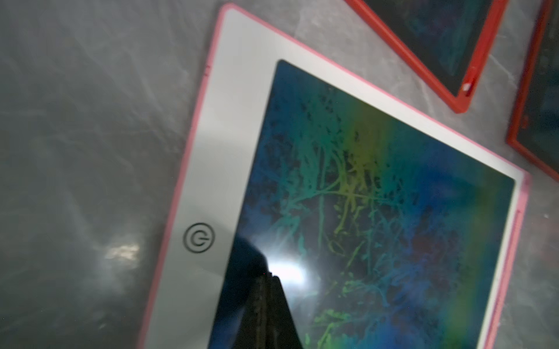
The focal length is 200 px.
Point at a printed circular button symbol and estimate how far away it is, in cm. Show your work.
Pixel: (198, 238)
Edge pixels: (192, 225), (205, 250)
Size in the image = √((205 − 192)² + (250 − 225)²) = 28 px
Real size ≈ 1.3 cm
Distance from the camera = focal length × real size / size in the image = 200 × 1.3 / 28 = 9.3 cm
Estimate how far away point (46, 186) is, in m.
0.071
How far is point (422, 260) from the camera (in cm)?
13.9
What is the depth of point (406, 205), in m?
0.130
